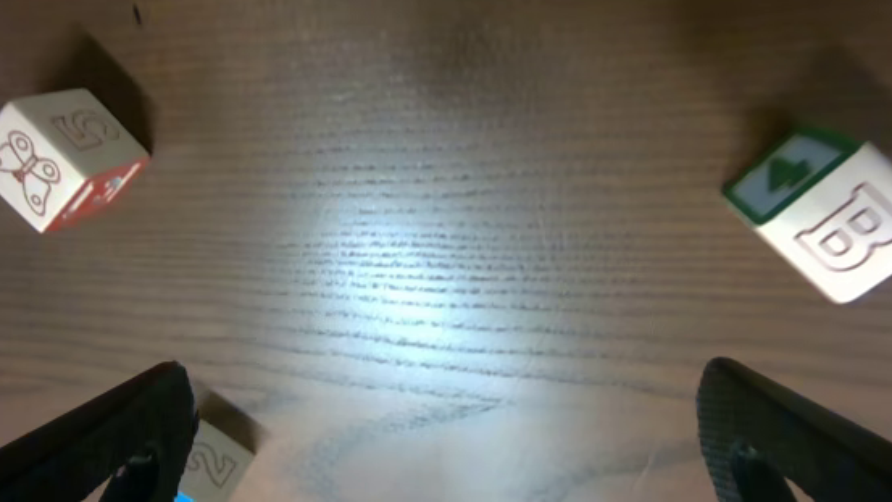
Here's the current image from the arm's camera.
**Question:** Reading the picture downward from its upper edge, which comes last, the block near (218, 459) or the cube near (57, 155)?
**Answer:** The block.

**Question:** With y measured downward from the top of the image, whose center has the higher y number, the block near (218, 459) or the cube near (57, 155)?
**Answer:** The block.

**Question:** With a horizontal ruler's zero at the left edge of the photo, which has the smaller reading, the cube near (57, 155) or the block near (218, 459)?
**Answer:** The cube.

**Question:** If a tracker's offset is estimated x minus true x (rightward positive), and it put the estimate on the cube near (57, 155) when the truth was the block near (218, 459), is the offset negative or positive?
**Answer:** Negative.

